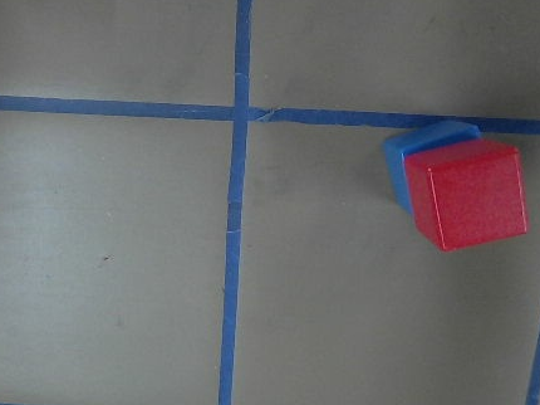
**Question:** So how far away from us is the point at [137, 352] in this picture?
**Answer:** The point at [137, 352] sits 44.0 cm from the camera.

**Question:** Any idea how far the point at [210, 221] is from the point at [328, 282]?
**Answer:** The point at [328, 282] lies at a distance from the point at [210, 221] of about 9.9 cm.

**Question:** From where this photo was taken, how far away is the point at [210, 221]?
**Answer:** The point at [210, 221] lies at roughly 42.1 cm from the camera.

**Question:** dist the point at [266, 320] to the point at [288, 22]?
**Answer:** The direct distance between the point at [266, 320] and the point at [288, 22] works out to 21.5 cm.

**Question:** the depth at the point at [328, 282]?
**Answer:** The estimated depth of the point at [328, 282] from the camera is 43.5 cm.

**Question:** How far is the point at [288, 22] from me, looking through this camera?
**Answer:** The point at [288, 22] is at a depth of 39.5 cm.

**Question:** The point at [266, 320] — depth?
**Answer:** Measured from the camera, the point at [266, 320] is 43.9 cm away.

